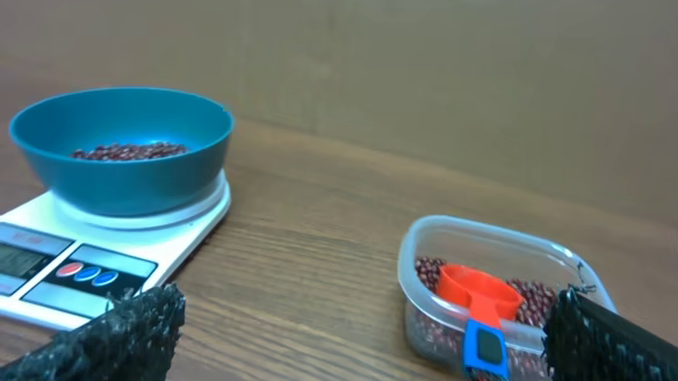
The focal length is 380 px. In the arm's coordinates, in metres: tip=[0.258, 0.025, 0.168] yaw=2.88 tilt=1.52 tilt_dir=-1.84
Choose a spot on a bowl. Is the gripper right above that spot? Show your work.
Bowl: pixel (84, 120)
Spot straight below the gripper: below the image
Error right in the image ≈ -0.269 m
Error up in the image ≈ 0.280 m
Image right, in the arm's axes = (cos(yaw), sin(yaw)) = (cos(2.88), sin(2.88)) = (-0.966, 0.259)
Image up, in the arm's axes = (-sin(yaw), cos(yaw)) = (-0.259, -0.966)
Move = error right × image right + error up × image up = -0.269 × (-0.966, 0.259) + 0.280 × (-0.259, -0.966) = (0.187, -0.340) m
New position = tip + move = (0.258, 0.025) + (0.187, -0.340) = (0.445, -0.315) m
Distance to move = √(0.187² + (-0.340)²) = 0.388 m
Lined up (within 0.02 m)? 0.388 ≥ 0.02, so no
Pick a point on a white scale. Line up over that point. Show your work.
White scale: pixel (78, 257)
Spot straight below the gripper: below the image
Error right in the image ≈ -0.200 m
Error up in the image ≈ 0.157 m
Image right, in the arm's axes = (cos(yaw), sin(yaw)) = (cos(2.88), sin(2.88)) = (-0.966, 0.259)
Image up, in the arm's axes = (-sin(yaw), cos(yaw)) = (-0.259, -0.966)
Move = error right × image right + error up × image up = -0.200 × (-0.966, 0.259) + 0.157 × (-0.259, -0.966) = (0.153, -0.203) m
New position = tip + move = (0.258, 0.025) + (0.153, -0.203) = (0.411, -0.178) m
Distance to move = √(0.153² + (-0.203)²) = 0.254 m
Already lined up (within 0.02 m)? 0.254 ≥ 0.02, so no
